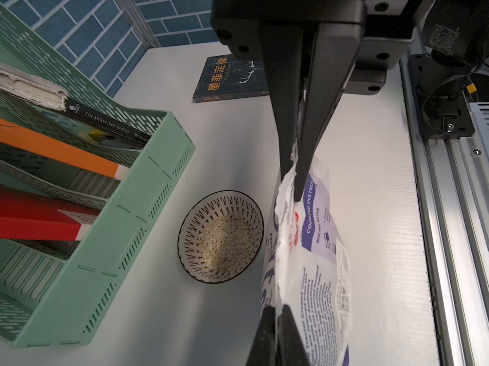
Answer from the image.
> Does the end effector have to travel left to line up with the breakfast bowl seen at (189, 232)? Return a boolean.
True
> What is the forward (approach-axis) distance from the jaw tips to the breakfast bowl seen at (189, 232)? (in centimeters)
17.2 cm along the approach axis.
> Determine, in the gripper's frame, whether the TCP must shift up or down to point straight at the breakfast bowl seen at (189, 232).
Go down.
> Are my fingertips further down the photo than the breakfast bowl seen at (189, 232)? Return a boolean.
True.
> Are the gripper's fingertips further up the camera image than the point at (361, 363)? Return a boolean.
True.
